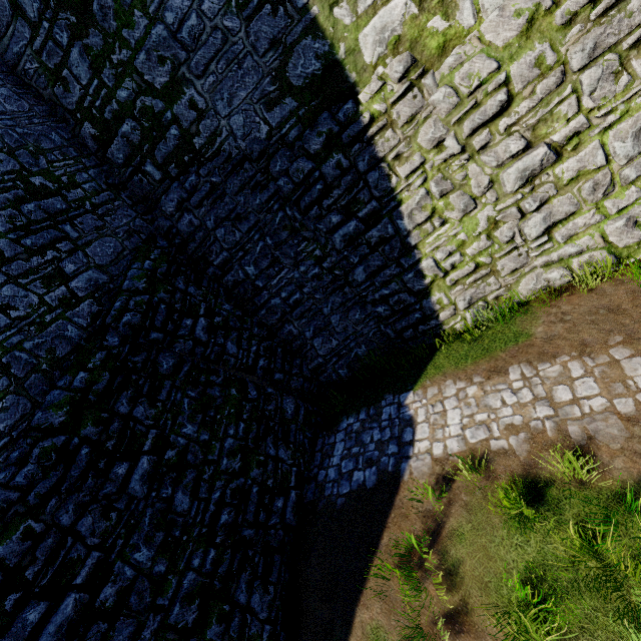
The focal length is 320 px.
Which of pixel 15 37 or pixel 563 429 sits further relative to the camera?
pixel 15 37

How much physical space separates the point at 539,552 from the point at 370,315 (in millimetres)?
5559

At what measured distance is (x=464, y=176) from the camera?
255 inches

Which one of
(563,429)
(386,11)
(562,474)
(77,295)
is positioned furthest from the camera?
(77,295)

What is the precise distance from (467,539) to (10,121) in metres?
11.6

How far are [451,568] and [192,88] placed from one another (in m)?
9.95

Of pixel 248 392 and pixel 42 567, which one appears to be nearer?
pixel 42 567

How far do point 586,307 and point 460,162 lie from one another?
367 cm

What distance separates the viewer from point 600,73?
5.24 metres

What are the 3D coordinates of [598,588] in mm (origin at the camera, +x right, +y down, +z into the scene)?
(3018, 2909, 3480)

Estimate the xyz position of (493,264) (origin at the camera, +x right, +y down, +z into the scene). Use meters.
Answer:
(3.79, -1.22, 7.04)

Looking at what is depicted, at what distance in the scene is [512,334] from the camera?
262 inches

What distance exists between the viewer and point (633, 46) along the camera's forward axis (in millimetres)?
5102

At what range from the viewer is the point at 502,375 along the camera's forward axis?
612 cm

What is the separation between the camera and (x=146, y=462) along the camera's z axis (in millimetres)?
5531

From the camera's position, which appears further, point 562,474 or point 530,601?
point 562,474

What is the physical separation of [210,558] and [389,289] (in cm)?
641

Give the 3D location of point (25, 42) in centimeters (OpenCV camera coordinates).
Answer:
(-644, -607, 700)

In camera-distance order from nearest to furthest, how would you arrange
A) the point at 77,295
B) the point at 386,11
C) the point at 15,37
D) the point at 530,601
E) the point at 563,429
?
the point at 530,601, the point at 563,429, the point at 386,11, the point at 77,295, the point at 15,37

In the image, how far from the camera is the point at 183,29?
635 centimetres

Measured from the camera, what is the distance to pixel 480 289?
7293 millimetres

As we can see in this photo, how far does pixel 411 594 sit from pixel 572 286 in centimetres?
637

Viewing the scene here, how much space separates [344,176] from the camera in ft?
23.1
